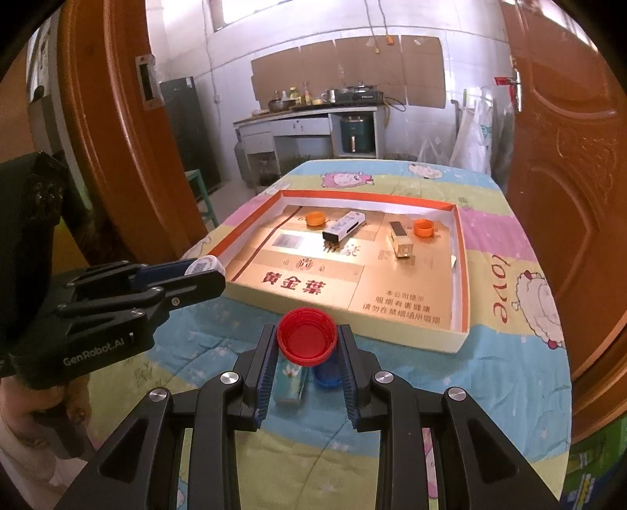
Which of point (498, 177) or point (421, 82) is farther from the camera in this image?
point (421, 82)

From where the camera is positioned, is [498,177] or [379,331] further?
[498,177]

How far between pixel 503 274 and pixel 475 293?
0.064 m

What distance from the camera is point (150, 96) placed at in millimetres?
236

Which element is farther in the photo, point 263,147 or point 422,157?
point 263,147

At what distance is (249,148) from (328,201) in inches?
73.15

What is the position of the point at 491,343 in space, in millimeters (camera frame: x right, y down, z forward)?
(169, 69, 169)

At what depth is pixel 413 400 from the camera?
0.061 metres

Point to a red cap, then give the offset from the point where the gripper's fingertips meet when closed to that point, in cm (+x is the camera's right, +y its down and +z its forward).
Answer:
(306, 338), offset (-0.2, -0.1, -1.1)

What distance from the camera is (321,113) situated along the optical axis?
1.457 metres

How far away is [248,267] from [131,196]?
0.690ft

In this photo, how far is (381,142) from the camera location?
155.8 centimetres

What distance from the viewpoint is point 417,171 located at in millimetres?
508

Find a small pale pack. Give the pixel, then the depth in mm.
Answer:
(289, 379), 178 mm

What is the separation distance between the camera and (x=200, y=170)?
8.048 feet

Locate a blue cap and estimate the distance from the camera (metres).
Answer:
[326,375], 0.180 metres

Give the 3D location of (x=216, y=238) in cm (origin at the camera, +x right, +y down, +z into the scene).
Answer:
(-15.3, -5.0, 37.8)

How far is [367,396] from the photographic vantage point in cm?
6.9

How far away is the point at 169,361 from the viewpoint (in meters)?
0.212

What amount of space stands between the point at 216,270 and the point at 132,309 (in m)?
0.065
